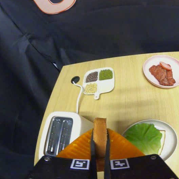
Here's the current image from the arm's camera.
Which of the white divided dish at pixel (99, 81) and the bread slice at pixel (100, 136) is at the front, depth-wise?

bread slice

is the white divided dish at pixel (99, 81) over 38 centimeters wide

no

